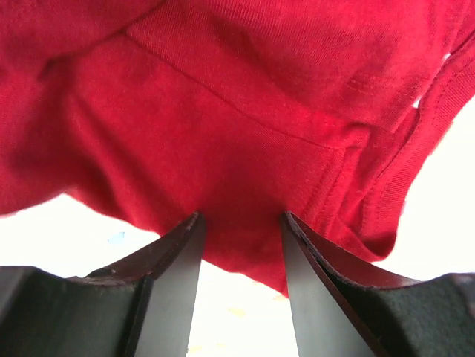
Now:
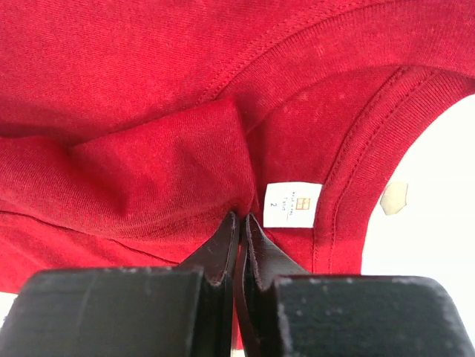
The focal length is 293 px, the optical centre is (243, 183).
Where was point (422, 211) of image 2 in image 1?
[460, 155]
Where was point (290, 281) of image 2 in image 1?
on the gripper
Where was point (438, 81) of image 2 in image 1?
out of view
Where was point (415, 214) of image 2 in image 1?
[454, 157]
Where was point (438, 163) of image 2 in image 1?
out of view
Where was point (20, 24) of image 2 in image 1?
out of view
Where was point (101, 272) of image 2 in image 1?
on the gripper
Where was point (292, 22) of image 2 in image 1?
out of view
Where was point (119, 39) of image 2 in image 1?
out of view
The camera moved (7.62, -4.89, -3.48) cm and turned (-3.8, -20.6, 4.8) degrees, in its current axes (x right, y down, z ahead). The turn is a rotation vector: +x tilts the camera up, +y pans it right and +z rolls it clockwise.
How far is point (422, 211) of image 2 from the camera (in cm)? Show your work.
Match in image 1: (460, 155)
Lens distortion: small
Corrected for the turn = (460, 155) rotated by (3.8, 20.6, -4.8) degrees = (696, 83)
Disparity in x = 696 - 422 = 274 px
Pixels from centre = 696 - 243 = 453 px
Depth = (focal length × move right - pixels from centre × move ahead) / disparity = (293 × 7.62 - 453 × (-3.48)) / 274 = (2232.66 - (-1576.44)) / 274 = 3809.1 / 274 = 13.9 cm
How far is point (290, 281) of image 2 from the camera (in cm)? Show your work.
Match in image 1: it moves with the camera, so can't triangulate
Estimated depth ≈ 3.3 cm
